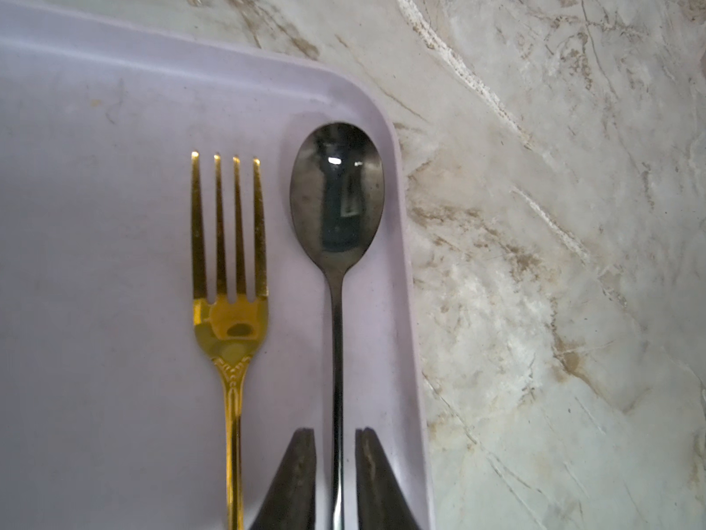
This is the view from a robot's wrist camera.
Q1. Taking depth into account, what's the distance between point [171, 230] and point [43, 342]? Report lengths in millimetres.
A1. 48 mm

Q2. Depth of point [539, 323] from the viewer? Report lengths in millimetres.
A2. 165 mm

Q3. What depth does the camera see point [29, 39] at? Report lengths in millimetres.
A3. 96 mm

